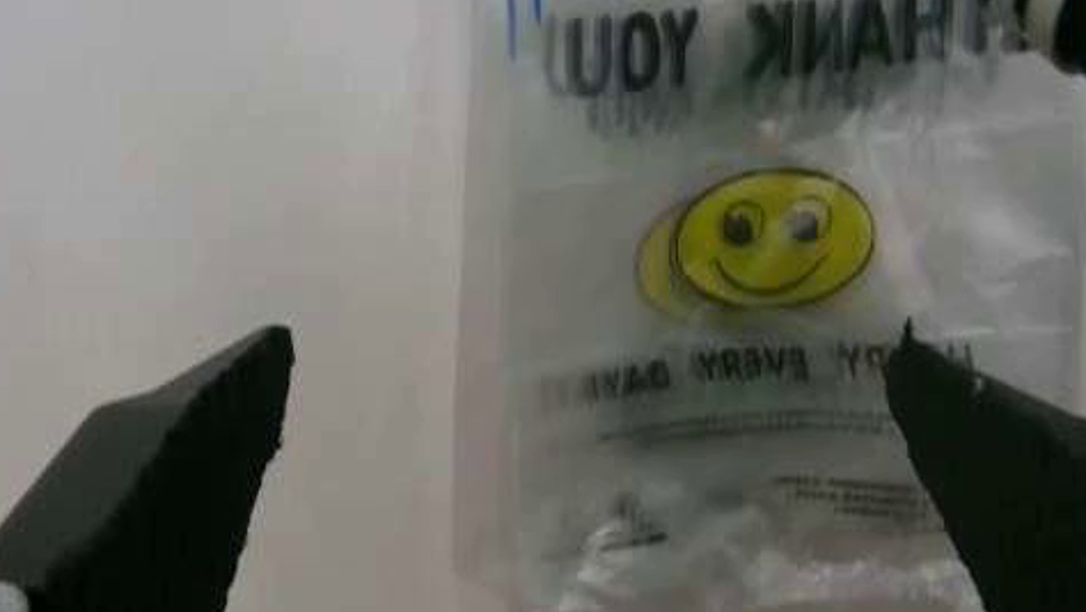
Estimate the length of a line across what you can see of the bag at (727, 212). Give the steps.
Physical size ≈ 33.8 cm
Opposite edges: (467, 204), (1083, 224)
Apparent size = √((1083 − 467)² + (224 − 204)²) = 616 px
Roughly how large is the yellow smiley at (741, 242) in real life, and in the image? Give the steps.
Physical size ≈ 13.3 cm
Opposite edges: (640, 254), (874, 228)
Apparent size = √((874 − 640)² + (254 − 228)²) = 235 px
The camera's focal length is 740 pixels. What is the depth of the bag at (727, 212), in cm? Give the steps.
Distance = focal length × physical size ÷ apparent size = 740 × 33.8 ÷ 616 = 40.6 cm
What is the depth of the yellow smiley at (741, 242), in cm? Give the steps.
Distance = focal length × physical size ÷ apparent size = 740 × 13.3 ÷ 235 = 41.9 cm
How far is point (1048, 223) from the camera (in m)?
0.404
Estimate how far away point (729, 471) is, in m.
0.452
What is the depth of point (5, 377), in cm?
39.3
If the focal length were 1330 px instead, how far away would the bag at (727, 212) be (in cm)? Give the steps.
Distance = focal length × physical size ÷ apparent size = 1330 × 33.8 ÷ 616 = 73.0 cm
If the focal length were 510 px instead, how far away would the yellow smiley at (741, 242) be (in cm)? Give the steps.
Distance = focal length × physical size ÷ apparent size = 510 × 13.3 ÷ 235 = 28.9 cm
